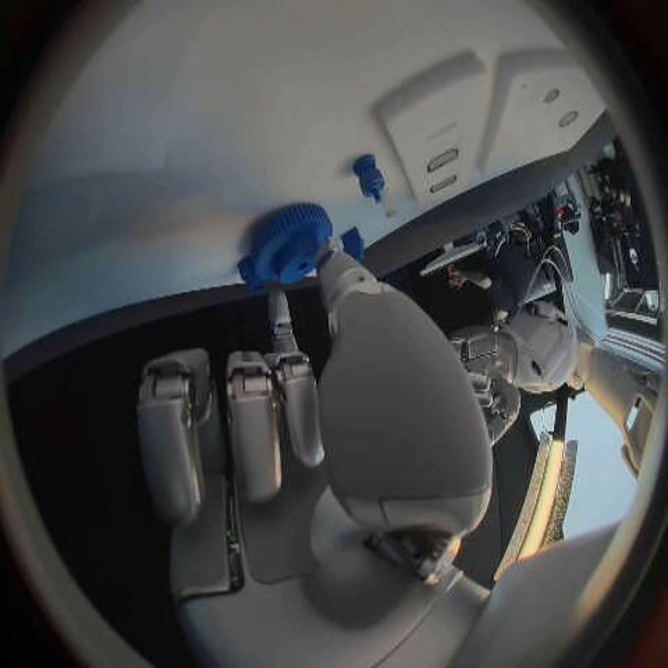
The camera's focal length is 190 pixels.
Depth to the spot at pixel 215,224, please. It's about 8.4 centimeters away.
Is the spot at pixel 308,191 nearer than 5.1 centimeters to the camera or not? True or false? false
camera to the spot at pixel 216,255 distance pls 10.9 centimeters, roughly.
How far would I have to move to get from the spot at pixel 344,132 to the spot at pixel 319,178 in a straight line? Looks like 2.8 centimeters.
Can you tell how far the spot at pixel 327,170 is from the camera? 8.5 centimeters.
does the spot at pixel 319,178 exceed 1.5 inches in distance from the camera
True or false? true
